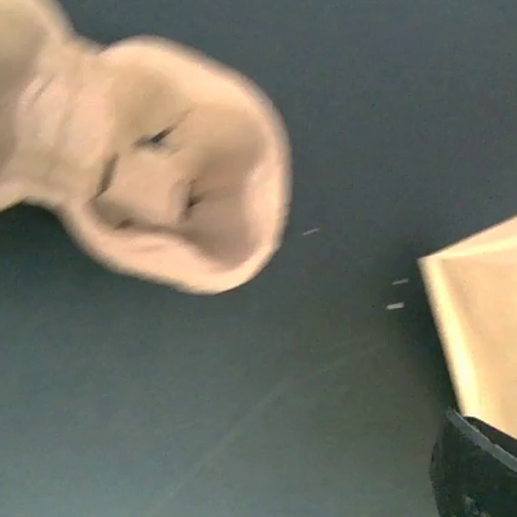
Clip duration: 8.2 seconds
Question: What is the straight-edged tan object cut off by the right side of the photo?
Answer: Apparently a tan box or tray

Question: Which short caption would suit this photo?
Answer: Two pale tan items, one rounded and blurry and one straight-edged, rest on a dark surface.

Question: How far sideways, vertically and forward or back is the spot at (x=19, y=120) from the tool tip? Measure in centimetres.
Answer: Left by 6.7 cm / up by 3.0 cm / forward by 13.8 cm

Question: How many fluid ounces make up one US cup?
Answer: One US cup is 8 US fluid ounces.

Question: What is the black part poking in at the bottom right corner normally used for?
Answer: It looks like part of the gripper, which is used for grasping and picking things up.

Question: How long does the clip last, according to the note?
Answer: The clip lasts 8.2 seconds.

